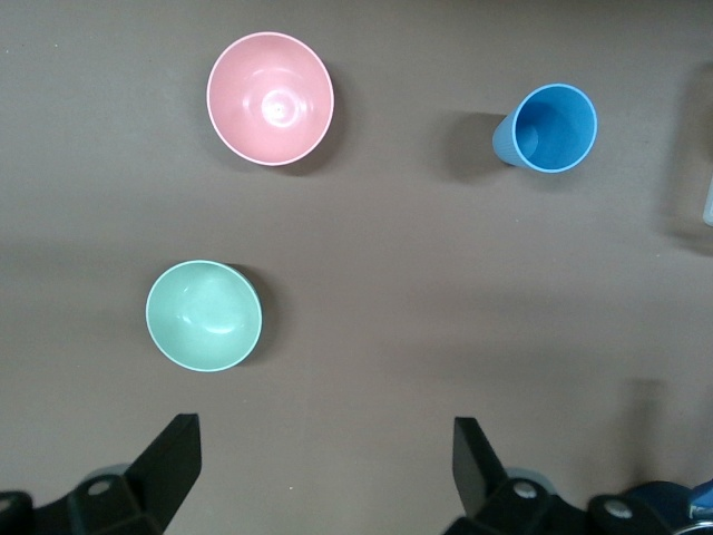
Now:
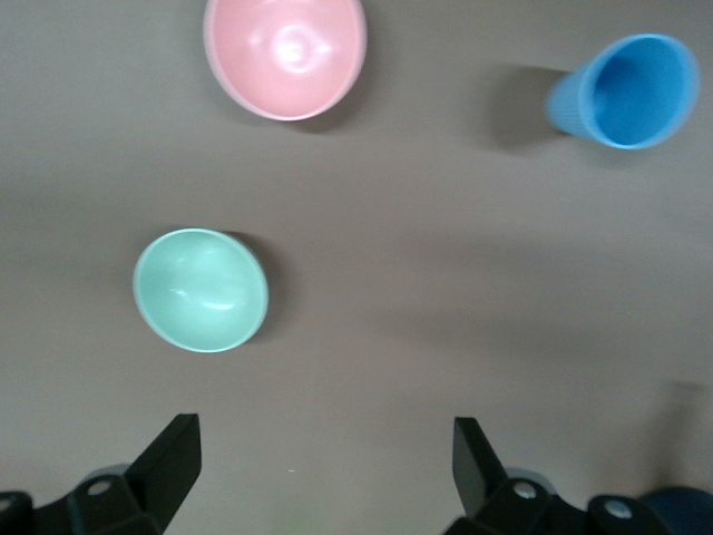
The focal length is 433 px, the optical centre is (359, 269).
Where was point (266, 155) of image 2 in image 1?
[258, 196]
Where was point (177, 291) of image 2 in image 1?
[182, 317]
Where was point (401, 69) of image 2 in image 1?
[368, 120]
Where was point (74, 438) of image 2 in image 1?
[85, 466]
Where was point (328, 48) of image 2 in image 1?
[307, 106]
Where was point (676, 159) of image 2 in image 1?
[606, 182]
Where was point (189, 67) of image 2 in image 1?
[192, 127]
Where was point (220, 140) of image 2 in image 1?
[218, 186]
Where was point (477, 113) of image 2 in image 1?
[434, 152]
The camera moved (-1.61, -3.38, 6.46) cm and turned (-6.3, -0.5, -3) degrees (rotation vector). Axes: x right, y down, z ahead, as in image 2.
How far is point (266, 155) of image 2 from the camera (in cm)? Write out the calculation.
Same point in image 1: (258, 196)
Lens distortion: small
Corrected for the turn = (258, 196) rotated by (6.3, 0.5, 3) degrees = (265, 141)
Parallax in y = 141 - 155 = -14 px
Pixels from centre = 141 - 269 = -128 px
Depth = (focal length · move down - pixels from centre · move ahead) / parallax = (433 · (-3.38) - (-128) · 6.46) / (-14) = (-1463.54 - (-826.88)) / (-14) = -636.66 / (-14) = 45.5 cm
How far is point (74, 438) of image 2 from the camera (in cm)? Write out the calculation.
Same point in image 1: (85, 466)
Lens distortion: small
Corrected for the turn = (85, 466) rotated by (6.3, 0.5, 3) degrees = (93, 397)
Parallax in y = 397 - 438 = -41 px
Pixels from centre = 397 - 269 = 128 px
Depth = (focal length · move down - pixels from centre · move ahead) / parallax = (433 · (-3.38) - 128 · 6.46) / (-41) = (-1463.54 - 826.88) / (-41) = -2290.42 / (-41) = 55.9 cm
